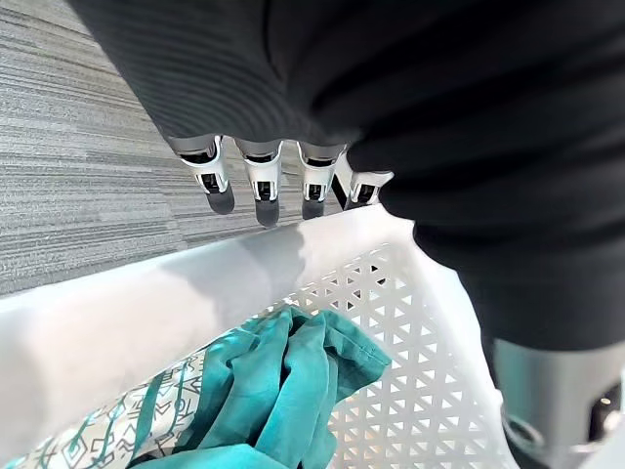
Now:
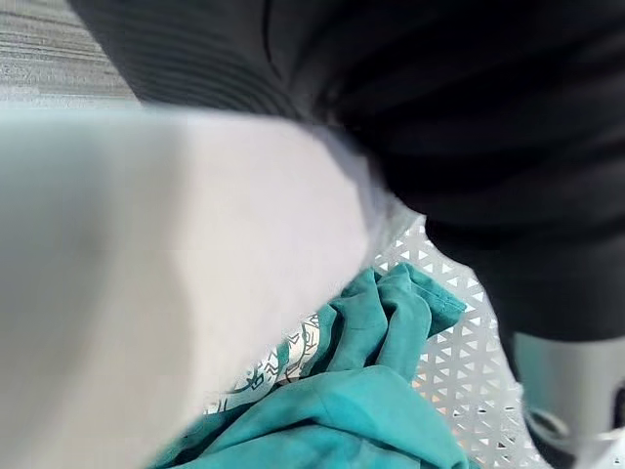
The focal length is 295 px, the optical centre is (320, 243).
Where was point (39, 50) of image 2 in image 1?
[85, 94]
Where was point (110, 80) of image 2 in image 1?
[146, 123]
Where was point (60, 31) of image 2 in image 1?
[109, 76]
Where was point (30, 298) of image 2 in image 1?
out of view
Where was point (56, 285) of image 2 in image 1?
out of view
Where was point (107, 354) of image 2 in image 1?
out of view
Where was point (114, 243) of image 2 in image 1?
out of view
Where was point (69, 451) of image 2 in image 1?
out of view
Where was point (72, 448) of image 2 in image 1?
out of view
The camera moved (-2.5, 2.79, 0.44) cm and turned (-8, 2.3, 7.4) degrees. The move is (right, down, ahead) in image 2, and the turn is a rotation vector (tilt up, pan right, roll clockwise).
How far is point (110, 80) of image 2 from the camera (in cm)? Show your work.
Same point in image 1: (146, 123)
Lens distortion: small
With the camera's turn undone = (146, 123) rotated by (8, -2.3, -7.4) degrees = (99, 95)
Parallax in y = 95 - 80 = 15 px
Pixels from centre = 95 - 243 = -148 px
Depth = (focal length * move down - pixels from centre * move ahead) / parallax = (295 * 2.79 - (-148) * 0.44) / 15 = (823.05 - (-65.12)) / 15 = 888.17 / 15 = 59.2 cm
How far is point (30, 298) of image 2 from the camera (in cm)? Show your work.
Same point in image 1: out of view, so can't triangulate
Depth ~ 3.6 cm
